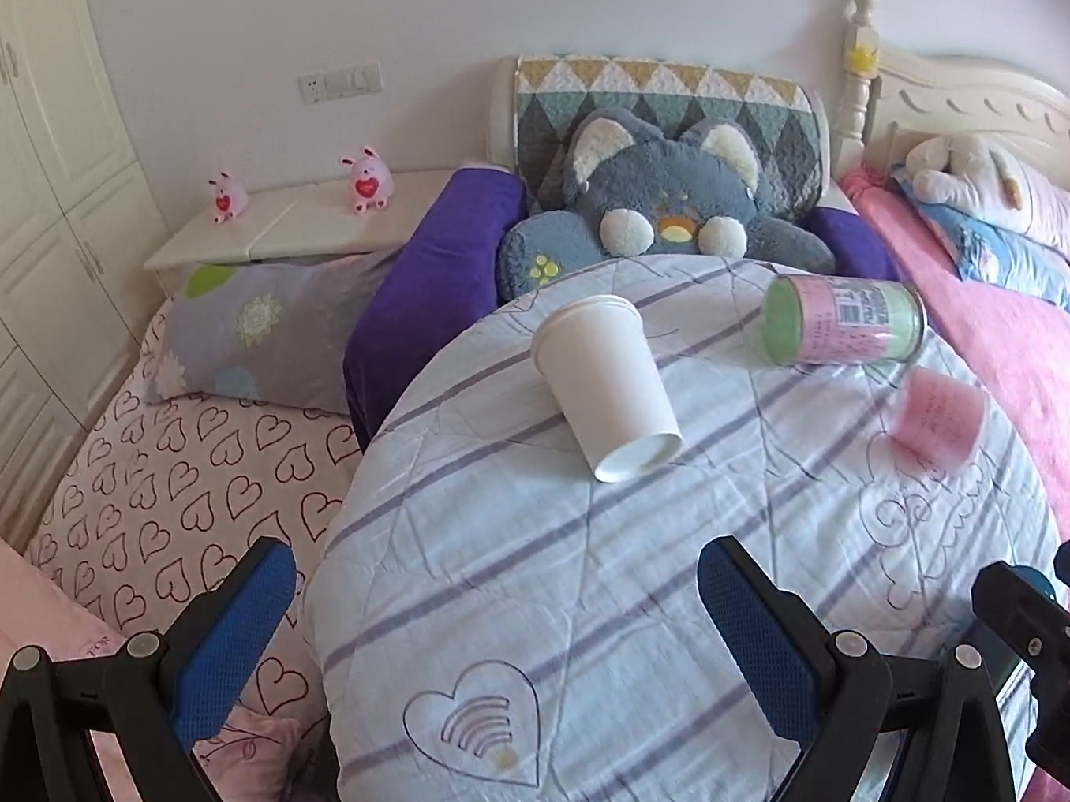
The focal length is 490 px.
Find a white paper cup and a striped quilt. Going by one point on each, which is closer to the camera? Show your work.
White paper cup: pixel (589, 349), depth: about 27.1 cm
Striped quilt: pixel (533, 684), depth: about 20.4 cm
Depths: 20.4 < 27.1
Closer to the camera: striped quilt
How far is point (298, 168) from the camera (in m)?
1.292
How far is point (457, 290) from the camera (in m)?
0.694
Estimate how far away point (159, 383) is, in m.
0.999
